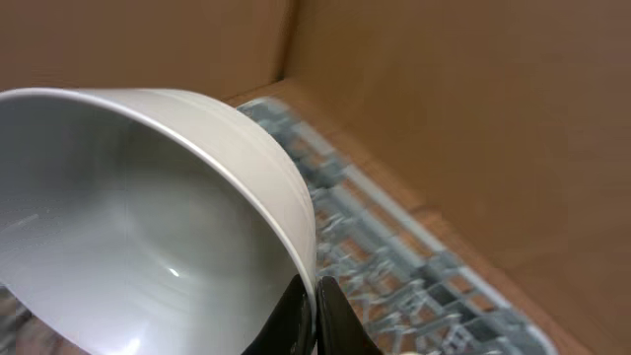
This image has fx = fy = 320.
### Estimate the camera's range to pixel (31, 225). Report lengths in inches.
Roughly 4.6in.

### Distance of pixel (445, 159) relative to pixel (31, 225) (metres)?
Roughly 0.510m.

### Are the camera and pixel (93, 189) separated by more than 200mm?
No.

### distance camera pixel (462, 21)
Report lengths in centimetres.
Roughly 40.9cm.

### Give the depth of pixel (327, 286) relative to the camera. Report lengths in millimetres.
Roughly 83mm.

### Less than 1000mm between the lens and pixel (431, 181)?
Yes.

